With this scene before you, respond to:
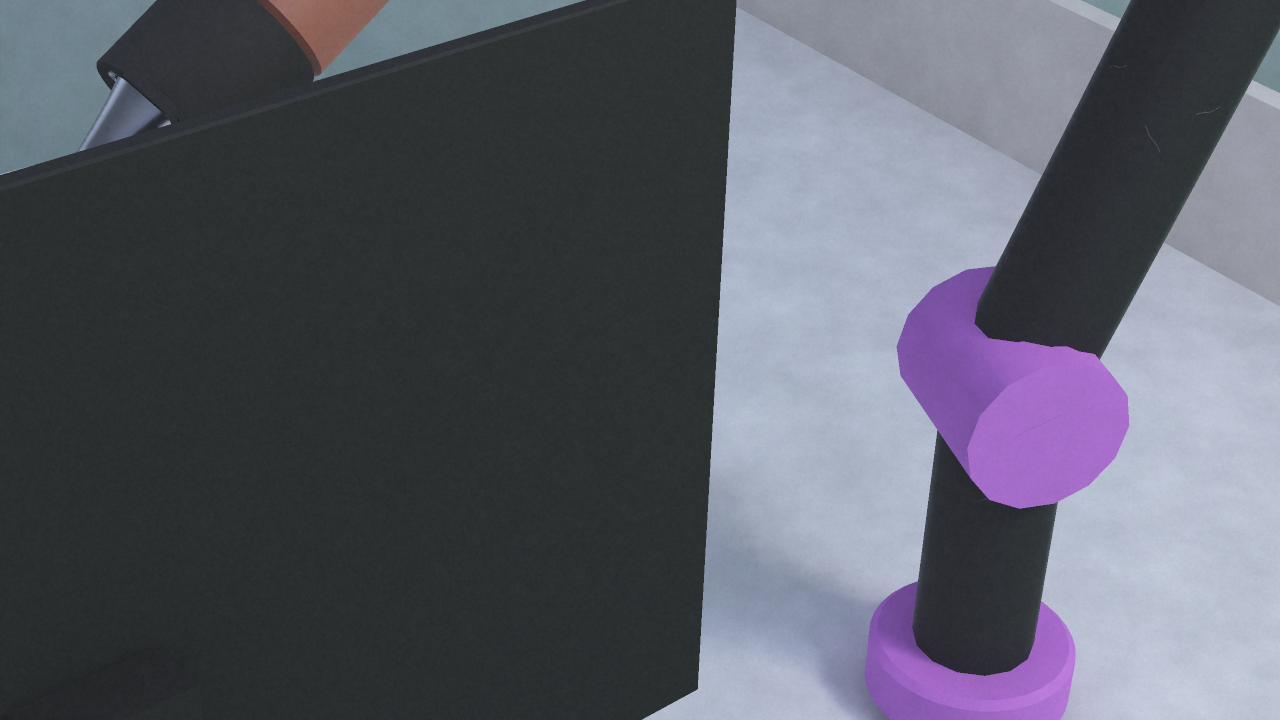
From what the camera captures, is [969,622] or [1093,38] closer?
[969,622]

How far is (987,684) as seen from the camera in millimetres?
1059

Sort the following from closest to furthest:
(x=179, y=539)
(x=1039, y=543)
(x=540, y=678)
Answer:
(x=179, y=539)
(x=540, y=678)
(x=1039, y=543)

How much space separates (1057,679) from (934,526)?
0.349ft

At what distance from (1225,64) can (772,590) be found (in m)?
0.412

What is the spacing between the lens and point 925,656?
3.527 ft

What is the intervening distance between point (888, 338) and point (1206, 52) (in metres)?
0.517

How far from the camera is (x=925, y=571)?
105.8 cm

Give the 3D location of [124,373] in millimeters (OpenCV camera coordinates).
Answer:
(-157, 4, 641)

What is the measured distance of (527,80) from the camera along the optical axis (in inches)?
27.31

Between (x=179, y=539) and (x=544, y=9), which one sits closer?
(x=179, y=539)

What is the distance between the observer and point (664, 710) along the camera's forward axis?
108.7cm

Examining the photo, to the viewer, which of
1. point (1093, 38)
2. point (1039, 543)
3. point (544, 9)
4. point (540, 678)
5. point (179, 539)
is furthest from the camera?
point (544, 9)

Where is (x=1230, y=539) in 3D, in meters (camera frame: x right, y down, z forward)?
(0.342, 0.104, 1.221)

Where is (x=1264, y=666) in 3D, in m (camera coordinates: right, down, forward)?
(0.334, 0.164, 1.129)

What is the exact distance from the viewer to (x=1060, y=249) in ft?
3.100

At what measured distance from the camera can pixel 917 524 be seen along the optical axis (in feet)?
4.019

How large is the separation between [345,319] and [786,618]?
0.518 m

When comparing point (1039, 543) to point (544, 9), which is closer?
point (1039, 543)

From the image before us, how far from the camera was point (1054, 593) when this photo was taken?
3.857ft

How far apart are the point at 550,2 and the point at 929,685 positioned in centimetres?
201.5

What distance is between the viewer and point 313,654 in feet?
2.462

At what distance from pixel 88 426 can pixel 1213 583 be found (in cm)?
74.1
